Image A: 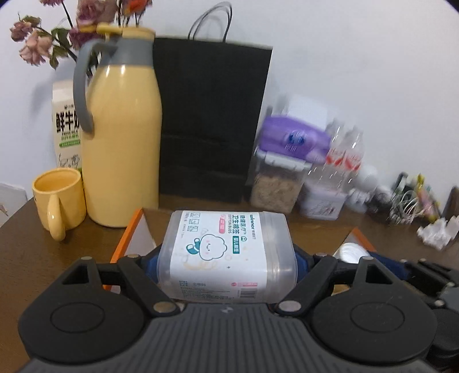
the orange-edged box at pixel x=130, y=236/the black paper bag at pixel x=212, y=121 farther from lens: The black paper bag
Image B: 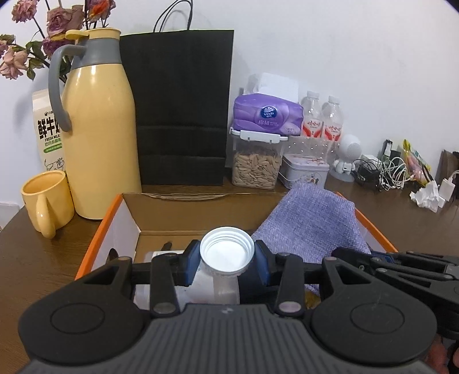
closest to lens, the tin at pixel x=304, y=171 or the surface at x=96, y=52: The surface at x=96, y=52
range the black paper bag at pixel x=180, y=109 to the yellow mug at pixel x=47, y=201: 0.30 metres
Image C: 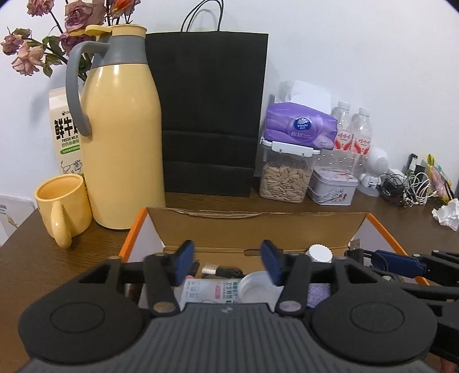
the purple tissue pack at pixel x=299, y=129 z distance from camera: 0.36 metres
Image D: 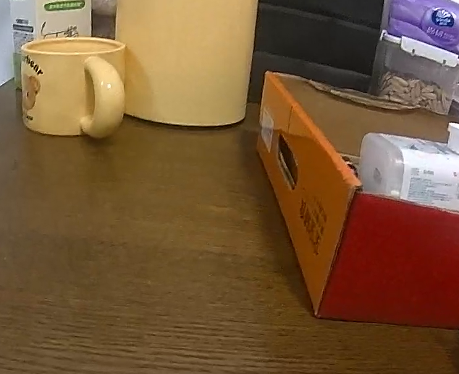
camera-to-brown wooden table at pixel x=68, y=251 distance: 0.24 metres
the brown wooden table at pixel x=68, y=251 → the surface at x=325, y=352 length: 0.14 metres
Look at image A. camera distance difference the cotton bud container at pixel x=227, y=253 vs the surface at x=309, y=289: 0.04 metres
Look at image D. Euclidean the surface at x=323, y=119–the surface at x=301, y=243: 0.18 metres
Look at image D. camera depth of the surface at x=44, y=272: 0.22 metres
